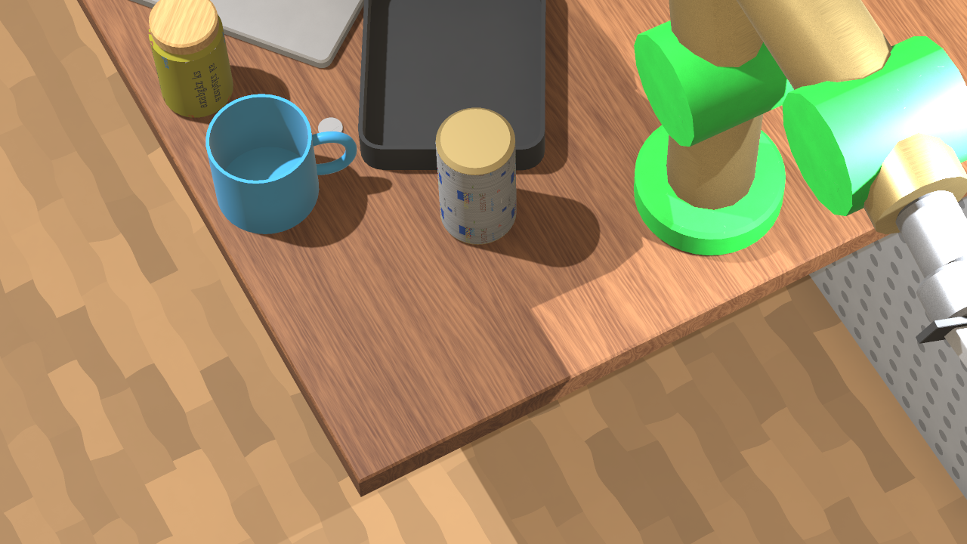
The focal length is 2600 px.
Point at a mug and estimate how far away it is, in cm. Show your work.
Location: (268, 162)
Endpoints: (214, 116), (316, 200)
Apparent size = √((316 - 214)² + (200 - 116)²) = 132 px
Real size ≈ 11.5 cm
Depth = focal length · real size / apparent size = 2600 · 11.5 / 132 = 226.5 cm
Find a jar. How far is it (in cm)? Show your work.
Location: (190, 57)
Endpoints: (155, 63), (226, 50)
Apparent size = √((226 - 155)² + (63 - 50)²) = 72 px
Real size ≈ 6.2 cm
Depth = focal length · real size / apparent size = 2600 · 6.2 / 72 = 223.9 cm
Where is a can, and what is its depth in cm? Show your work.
Location: (477, 175)
Endpoints: (438, 177), (515, 174)
Apparent size = √((515 - 438)² + (177 - 174)²) = 77 px
Real size ≈ 6.4 cm
Depth = focal length · real size / apparent size = 2600 · 6.4 / 77 = 216.1 cm
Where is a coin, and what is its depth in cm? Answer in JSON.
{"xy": [330, 125], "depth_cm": 229.8}
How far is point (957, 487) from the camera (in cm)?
306.7
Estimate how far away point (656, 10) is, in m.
2.355
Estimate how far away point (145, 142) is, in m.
3.329
